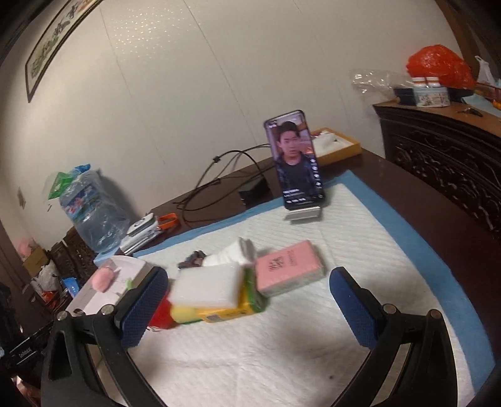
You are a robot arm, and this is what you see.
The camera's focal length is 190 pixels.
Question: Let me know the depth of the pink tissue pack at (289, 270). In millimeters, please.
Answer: I'd estimate 197 millimeters.

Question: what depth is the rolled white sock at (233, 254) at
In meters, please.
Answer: 0.232 meters or so.

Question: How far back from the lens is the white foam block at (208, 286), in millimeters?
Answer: It's 196 millimeters away.

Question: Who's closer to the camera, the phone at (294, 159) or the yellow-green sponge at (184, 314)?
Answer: The yellow-green sponge is in front.

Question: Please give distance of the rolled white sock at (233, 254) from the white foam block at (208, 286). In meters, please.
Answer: 0.054 meters or so.

